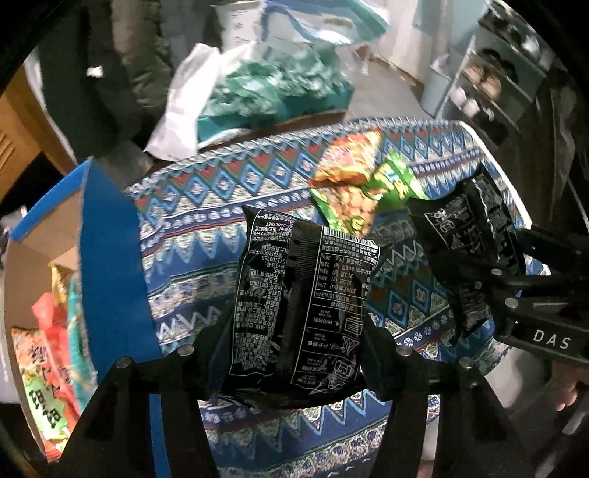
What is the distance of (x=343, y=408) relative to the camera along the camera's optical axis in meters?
0.172

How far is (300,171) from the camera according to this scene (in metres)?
0.280

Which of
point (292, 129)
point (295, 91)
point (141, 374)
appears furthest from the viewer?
point (292, 129)

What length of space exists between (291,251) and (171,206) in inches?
7.68

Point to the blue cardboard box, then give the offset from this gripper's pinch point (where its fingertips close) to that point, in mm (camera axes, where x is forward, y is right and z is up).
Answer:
[110,257], offset (26, -167, 25)

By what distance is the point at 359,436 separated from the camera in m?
0.152

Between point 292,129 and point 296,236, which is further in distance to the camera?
point 292,129

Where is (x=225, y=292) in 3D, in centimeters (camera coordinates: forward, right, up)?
(20.8, -6.5, -4.4)

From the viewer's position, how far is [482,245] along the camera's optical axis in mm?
101

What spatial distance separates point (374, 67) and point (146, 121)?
63.60 inches

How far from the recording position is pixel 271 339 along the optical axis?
9.9cm

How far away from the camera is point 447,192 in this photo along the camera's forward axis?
11.45 inches

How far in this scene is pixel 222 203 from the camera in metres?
0.252

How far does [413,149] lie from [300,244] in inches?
12.65

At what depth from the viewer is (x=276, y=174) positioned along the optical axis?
274 mm

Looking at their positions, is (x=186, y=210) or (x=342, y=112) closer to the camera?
(x=186, y=210)

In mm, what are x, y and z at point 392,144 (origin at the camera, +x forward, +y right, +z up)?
(304, 155, 162)

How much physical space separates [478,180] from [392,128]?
0.254m
